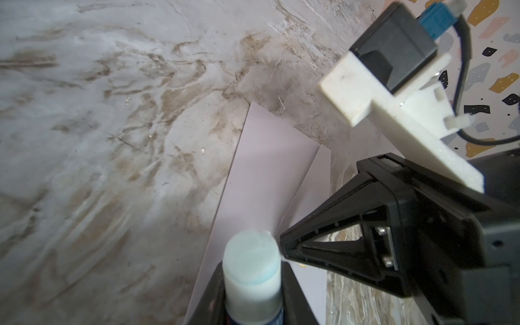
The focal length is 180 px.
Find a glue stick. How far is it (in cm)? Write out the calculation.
Position in the image: (252, 261)
Edge pixels: (224, 279), (280, 276)
Span in pixels = √((280 − 224)² + (279 − 276)²) = 56 px
Actual span ≈ 2.1 cm
Depth = focal length × actual span ÷ span in pixels = 180 × 2.1 ÷ 56 = 6.8 cm
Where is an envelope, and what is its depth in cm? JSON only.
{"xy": [279, 178], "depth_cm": 17.0}
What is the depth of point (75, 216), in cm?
9.6
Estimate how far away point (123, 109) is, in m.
0.12
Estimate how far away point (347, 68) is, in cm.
9.1
